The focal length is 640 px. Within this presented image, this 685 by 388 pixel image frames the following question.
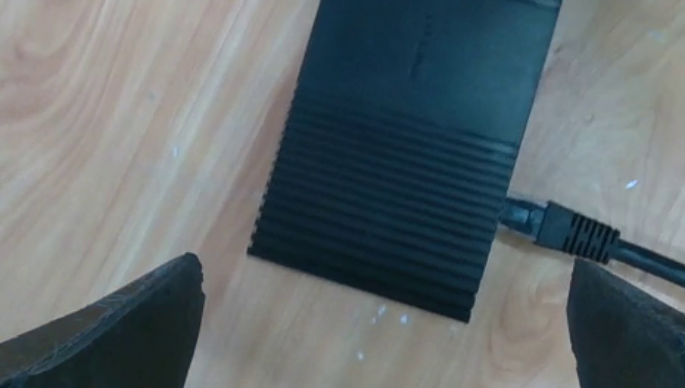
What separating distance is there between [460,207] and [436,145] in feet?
0.059

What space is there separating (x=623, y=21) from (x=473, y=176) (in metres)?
0.073

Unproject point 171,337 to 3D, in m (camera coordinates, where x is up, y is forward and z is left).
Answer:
(-0.029, 0.131, 0.034)

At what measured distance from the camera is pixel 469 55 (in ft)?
0.565

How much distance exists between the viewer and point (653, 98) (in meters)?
0.188

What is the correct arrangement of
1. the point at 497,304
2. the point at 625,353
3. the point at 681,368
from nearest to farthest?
the point at 681,368 < the point at 625,353 < the point at 497,304

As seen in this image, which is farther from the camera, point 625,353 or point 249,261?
point 249,261

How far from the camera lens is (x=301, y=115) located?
181 mm

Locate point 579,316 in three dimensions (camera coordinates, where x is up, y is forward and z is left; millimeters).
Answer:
(-27, 136, -52)

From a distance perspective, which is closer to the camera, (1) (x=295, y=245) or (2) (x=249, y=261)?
(1) (x=295, y=245)

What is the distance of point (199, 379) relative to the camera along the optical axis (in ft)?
0.695

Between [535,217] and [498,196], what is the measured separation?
0.015 metres

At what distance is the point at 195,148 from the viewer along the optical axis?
0.214 metres

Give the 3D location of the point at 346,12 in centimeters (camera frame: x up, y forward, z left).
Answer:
(5.1, 17.9, -0.2)

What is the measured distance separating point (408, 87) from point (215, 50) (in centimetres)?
7.3

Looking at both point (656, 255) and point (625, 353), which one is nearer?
point (625, 353)

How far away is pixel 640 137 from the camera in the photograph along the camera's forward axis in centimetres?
18.8

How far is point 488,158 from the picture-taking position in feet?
0.562

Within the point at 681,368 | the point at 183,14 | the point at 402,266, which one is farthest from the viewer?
the point at 183,14

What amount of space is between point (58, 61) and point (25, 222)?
0.183ft

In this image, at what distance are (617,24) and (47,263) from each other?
20.2cm

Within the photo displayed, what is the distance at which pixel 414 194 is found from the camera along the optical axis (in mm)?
173

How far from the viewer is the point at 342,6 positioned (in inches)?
7.07
